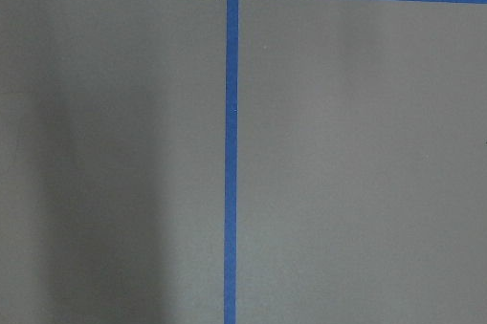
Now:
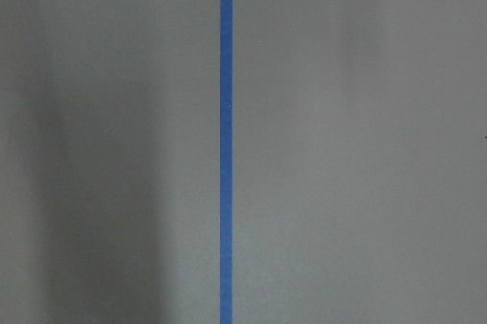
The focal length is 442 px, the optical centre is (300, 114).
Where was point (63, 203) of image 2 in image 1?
[70, 205]
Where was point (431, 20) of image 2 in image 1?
[433, 27]
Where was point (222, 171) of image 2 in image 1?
[227, 174]
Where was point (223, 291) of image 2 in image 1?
[227, 292]
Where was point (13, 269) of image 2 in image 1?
[20, 270]
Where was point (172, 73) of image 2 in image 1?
[178, 77]
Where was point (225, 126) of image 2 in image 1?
[230, 130]
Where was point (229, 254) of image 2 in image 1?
[232, 257]
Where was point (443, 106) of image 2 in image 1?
[444, 112]
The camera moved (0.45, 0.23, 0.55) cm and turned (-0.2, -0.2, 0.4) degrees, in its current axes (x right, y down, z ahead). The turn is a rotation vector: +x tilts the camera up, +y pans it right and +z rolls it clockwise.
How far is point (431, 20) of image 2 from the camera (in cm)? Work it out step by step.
Match in image 1: (433, 27)
Lens distortion: small
With the camera's turn undone = (433, 27) rotated by (0.2, 0.2, -0.4) degrees = (434, 24)
Shift in y = 24 - 20 = 4 px, too small to triangulate
Estimated depth ≈ 38.6 cm
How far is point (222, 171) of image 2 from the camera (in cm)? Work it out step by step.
Match in image 1: (227, 174)
Lens distortion: small
With the camera's turn undone = (227, 174) rotated by (0.2, 0.2, -0.4) degrees = (229, 173)
Shift in x = 229 - 222 = 7 px, too small to triangulate
Estimated depth ≈ 36.7 cm
